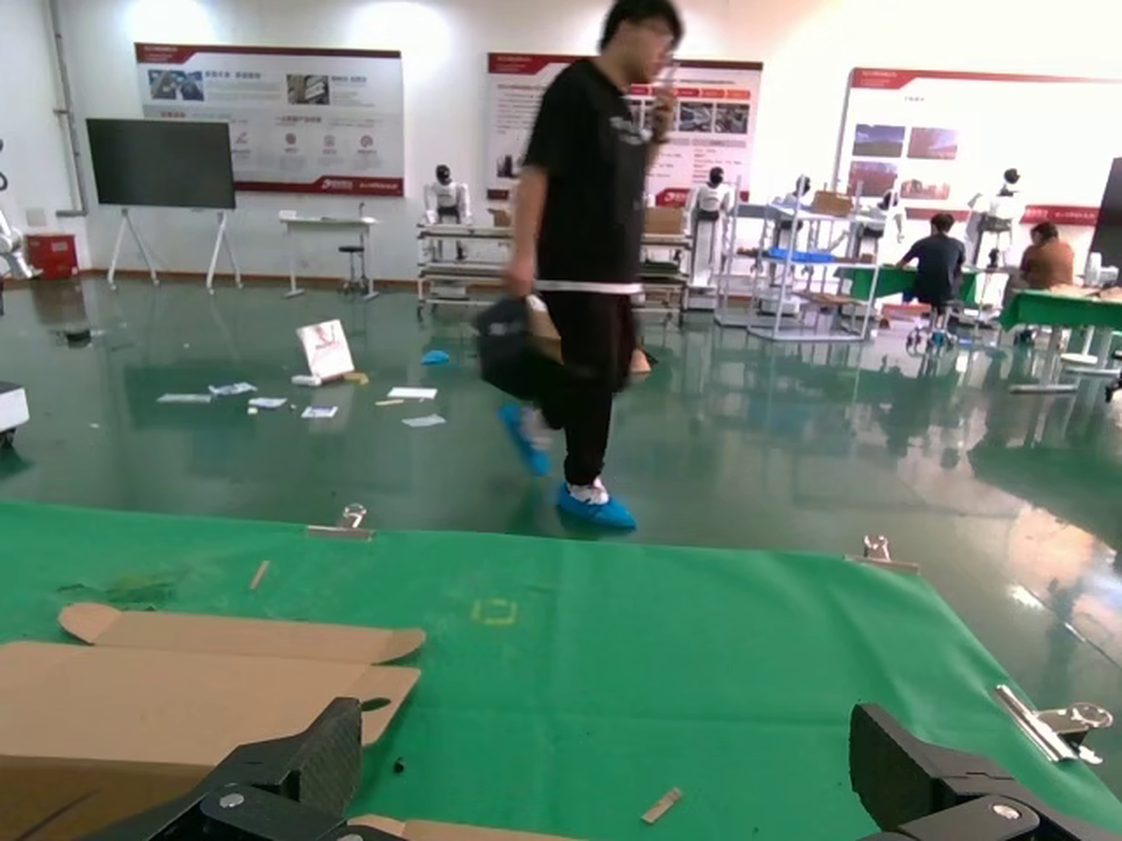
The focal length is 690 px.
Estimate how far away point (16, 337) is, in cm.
474.2
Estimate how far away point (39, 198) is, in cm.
613.8
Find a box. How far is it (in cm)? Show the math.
Pixel: (53, 253)
Endpoints: (51, 235), (51, 279)
Apparent span = 279 - 235 = 44 px
Real span ≈ 41.6 cm
Depth = focal length * real span / apparent span = 690 * 41.6 / 44 = 652.4 cm
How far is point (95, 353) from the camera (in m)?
4.49
